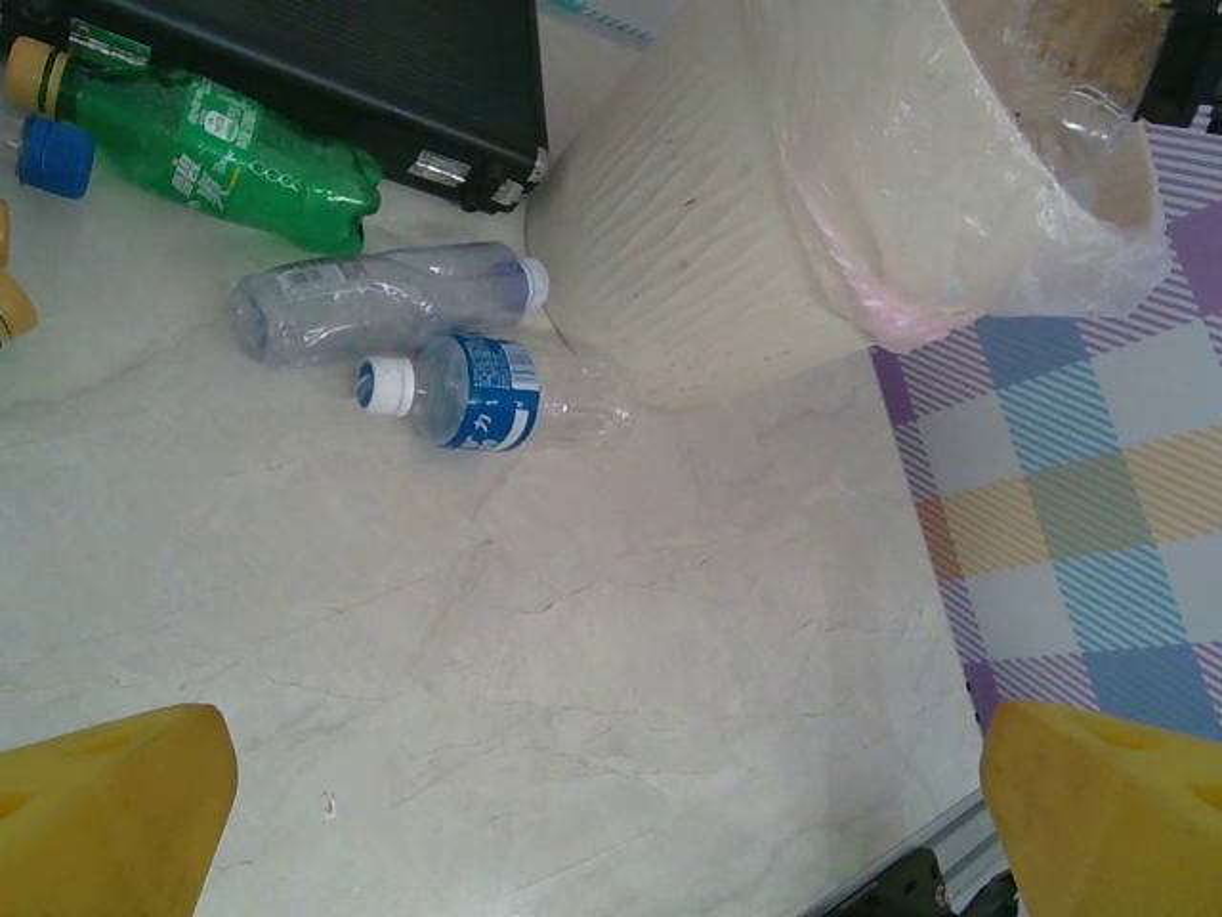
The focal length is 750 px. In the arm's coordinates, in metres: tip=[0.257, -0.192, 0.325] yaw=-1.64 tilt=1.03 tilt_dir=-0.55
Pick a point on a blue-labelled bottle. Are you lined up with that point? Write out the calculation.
Blue-labelled bottle: pixel (478, 392)
Going straight down, the gripper lands at: (161, 774)
Error right in the image ≈ 0.099 m
Error up in the image ≈ 0.184 m
Image right, in the arm's axes = (cos(yaw), sin(yaw)) = (cos(-1.64), sin(-1.64)) = (-0.069, -0.998)
Image up, in the arm's axes = (-sin(yaw), cos(yaw)) = (0.998, -0.069)
Move = error right · image right + error up · image up = 0.099 · (-0.069, -0.998) + 0.184 · (0.998, -0.069) = (0.177, -0.111) m
Goal = tip + move = (0.257, -0.192) + (0.177, -0.111) = (0.434, -0.303) m
Distance to move = √(0.177² + (-0.111)²) = 0.209 m
Lined up (within 0.02 m)? 0.209 ≥ 0.02, so no
